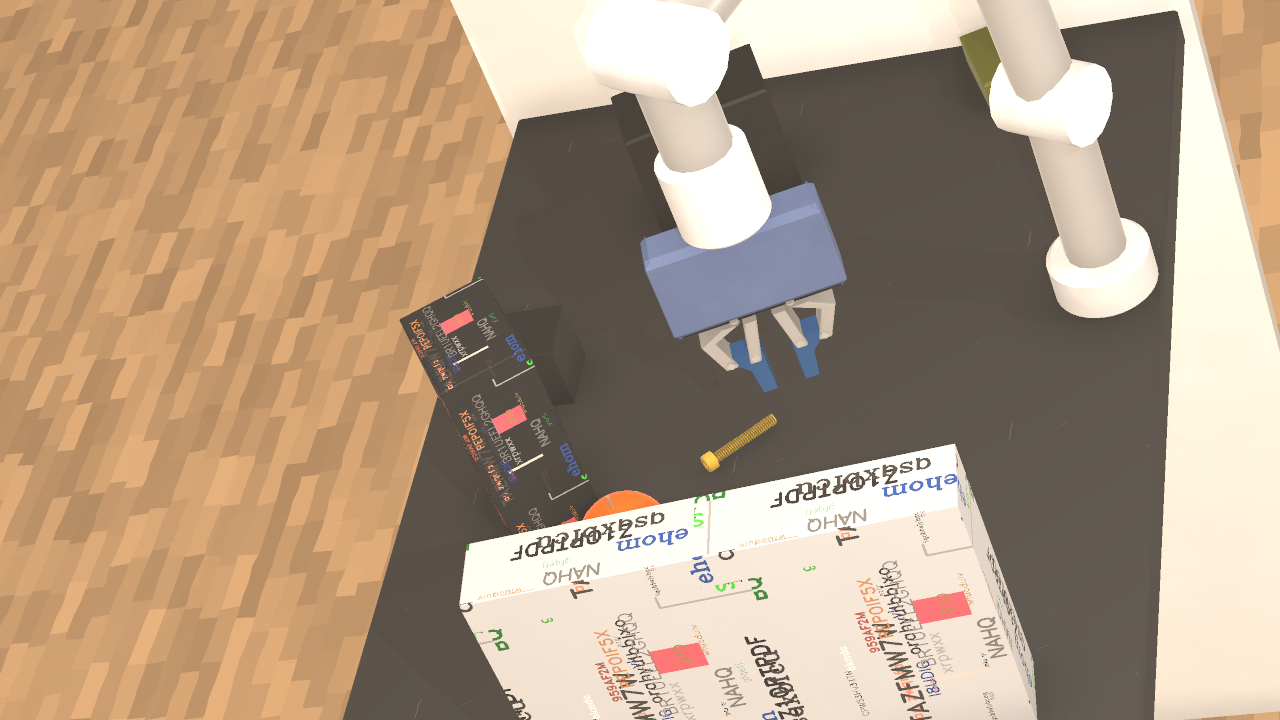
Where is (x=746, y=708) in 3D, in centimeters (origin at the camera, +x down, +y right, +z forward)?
(20.3, 6.2, 174.7)

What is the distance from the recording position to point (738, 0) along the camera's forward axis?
162.8 centimetres

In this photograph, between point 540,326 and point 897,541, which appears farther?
point 540,326

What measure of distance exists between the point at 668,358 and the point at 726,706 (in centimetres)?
40.5

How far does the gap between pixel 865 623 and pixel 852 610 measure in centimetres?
1.3

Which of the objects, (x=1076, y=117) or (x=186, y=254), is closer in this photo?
(x=1076, y=117)

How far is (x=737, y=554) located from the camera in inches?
65.40

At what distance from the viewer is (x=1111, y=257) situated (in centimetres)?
196.1

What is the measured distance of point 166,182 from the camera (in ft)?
13.016

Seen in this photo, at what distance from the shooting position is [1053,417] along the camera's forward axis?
1.926 m

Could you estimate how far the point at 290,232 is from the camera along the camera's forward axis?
3788 millimetres

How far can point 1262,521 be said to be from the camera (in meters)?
2.551

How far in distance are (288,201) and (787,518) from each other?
226.0 cm

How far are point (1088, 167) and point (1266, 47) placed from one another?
5.198 ft

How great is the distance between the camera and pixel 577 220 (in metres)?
2.248

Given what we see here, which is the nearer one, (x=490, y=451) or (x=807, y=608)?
(x=807, y=608)

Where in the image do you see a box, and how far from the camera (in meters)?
(500,409), 1.907 meters

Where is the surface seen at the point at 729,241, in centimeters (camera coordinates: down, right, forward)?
(-6.6, 5.0, 166.6)
